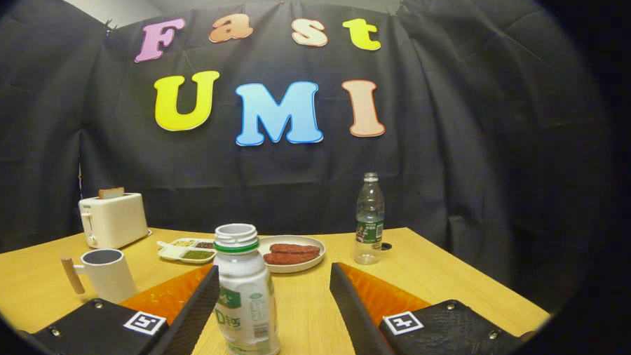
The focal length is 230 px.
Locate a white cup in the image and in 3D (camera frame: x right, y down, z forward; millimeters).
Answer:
(106, 273), at (-317, 178, 212)

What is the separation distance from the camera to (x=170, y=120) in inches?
34.78

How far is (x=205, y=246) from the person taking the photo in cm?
54.7

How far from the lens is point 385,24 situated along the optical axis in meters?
1.045

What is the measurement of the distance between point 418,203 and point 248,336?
94.3cm

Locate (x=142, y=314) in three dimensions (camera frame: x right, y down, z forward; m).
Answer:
(-0.066, 0.065, 0.056)

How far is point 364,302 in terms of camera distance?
0.308ft

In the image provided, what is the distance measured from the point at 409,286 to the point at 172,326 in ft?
1.386

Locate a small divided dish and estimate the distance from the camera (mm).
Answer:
(188, 250), 507 mm

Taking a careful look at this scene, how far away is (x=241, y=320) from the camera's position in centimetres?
15.7

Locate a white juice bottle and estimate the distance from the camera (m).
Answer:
(244, 298), 0.159 m

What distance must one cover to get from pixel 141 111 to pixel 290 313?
1.180 meters

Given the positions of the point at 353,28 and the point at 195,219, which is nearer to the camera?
the point at 195,219

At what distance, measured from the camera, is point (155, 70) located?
34.48 inches

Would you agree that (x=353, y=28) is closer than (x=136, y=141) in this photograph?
No

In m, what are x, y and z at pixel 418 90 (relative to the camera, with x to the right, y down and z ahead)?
(0.513, -0.475, 0.962)

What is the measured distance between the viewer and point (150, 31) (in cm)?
84.9

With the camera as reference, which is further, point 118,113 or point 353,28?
point 353,28

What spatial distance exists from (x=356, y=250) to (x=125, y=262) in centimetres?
48.3

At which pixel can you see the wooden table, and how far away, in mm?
(456, 280), 350 mm

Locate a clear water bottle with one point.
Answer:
[369, 220]

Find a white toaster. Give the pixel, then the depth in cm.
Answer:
(113, 218), 45.8 cm

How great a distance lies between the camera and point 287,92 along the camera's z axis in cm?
94.1
